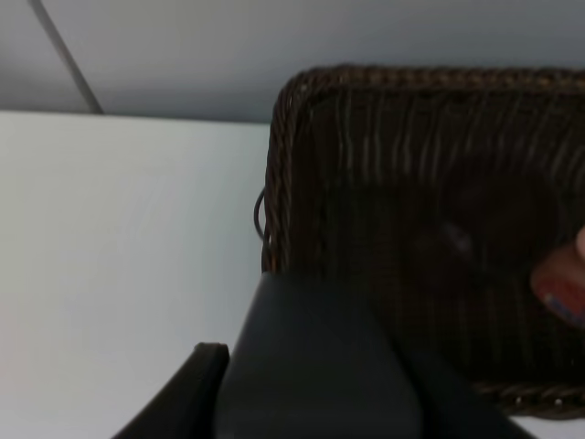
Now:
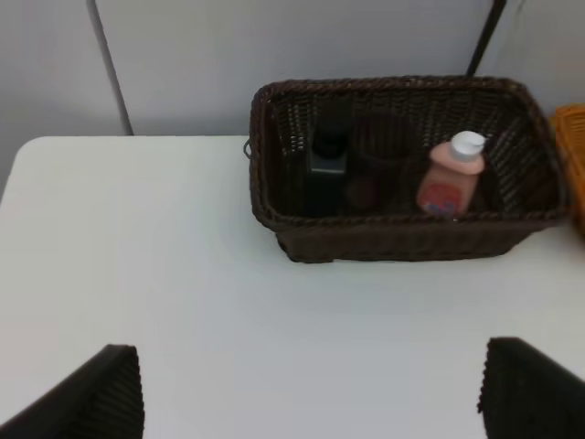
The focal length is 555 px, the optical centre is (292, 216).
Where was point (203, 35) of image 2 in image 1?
out of view
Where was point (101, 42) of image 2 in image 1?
out of view
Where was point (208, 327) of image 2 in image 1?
out of view
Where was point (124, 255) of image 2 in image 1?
[69, 338]
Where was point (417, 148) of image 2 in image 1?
[534, 170]
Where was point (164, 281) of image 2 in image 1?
[127, 388]
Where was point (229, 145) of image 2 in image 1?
[238, 146]
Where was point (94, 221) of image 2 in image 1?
[26, 274]
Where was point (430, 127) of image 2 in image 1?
[566, 145]
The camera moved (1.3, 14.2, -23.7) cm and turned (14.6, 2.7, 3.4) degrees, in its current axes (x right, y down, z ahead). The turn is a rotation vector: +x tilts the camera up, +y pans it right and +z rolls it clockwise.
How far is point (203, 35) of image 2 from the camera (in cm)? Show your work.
In image 1: out of view, so can't triangulate
Depth ≈ 60.3 cm
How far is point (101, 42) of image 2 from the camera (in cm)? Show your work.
In image 1: out of view, so can't triangulate
Depth ≈ 61.0 cm
